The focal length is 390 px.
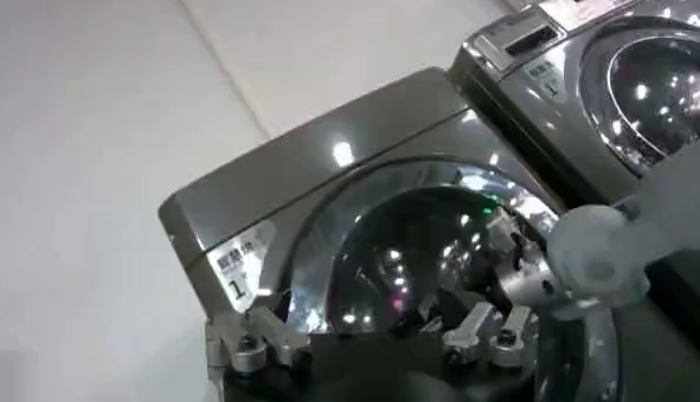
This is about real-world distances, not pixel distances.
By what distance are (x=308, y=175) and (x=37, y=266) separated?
1227 mm

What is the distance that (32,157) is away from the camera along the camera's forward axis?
59.78 inches

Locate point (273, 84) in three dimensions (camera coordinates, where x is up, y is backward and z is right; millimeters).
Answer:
(554, -1855, -366)

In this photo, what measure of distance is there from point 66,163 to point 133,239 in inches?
17.48

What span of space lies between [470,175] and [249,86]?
54.96 inches

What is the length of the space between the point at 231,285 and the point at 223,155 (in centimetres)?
113.8

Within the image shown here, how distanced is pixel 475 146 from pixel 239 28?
1639mm

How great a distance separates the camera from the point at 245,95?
5.916ft

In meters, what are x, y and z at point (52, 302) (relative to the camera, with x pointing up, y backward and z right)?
(-0.341, -1.294, -1.001)

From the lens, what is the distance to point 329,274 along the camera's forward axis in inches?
24.62

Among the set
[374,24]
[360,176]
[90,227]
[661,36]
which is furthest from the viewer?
[374,24]

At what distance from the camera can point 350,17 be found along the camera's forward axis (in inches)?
84.18

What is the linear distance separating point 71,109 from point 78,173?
328 mm

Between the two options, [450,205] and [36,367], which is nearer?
[450,205]

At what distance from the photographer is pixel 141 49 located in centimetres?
184.0

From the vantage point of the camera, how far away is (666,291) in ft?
2.424

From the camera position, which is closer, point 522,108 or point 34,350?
point 522,108

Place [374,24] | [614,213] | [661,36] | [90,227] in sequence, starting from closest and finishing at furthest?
[614,213] < [661,36] < [90,227] < [374,24]

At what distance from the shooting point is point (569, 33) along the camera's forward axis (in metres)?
0.976

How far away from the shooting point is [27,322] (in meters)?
1.256

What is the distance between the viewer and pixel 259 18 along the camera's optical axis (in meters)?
2.038

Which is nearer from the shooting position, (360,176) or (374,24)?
(360,176)

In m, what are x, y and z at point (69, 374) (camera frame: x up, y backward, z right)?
(-0.545, -1.207, -0.882)
